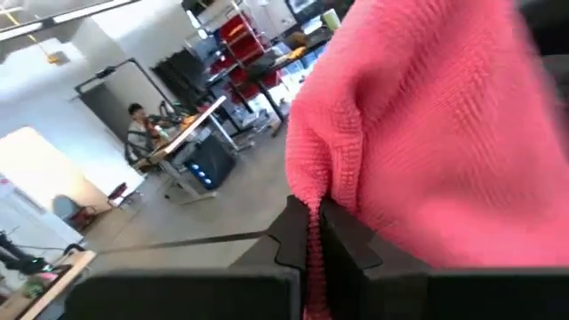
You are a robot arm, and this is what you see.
For the log: distance between the point at (183, 182) and the point at (260, 159)? Report lengths in m. No need to be exact. Just the number. -> 1.1
How far is the point at (446, 184) from where the picture was taken? Report lengths in m. No need to be exact. Just the number. -> 0.1
Which object, the point at (122, 209) or the point at (260, 159), has more distance to the camera? -> point at (122, 209)
Which is nearer to the camera, would you say: the point at (183, 182) or the point at (371, 76)? -> point at (371, 76)
What's the spatial distance between the point at (207, 108) and the point at (371, 24)? Report lengths in m. No need to be exact. Just the number. -> 4.4
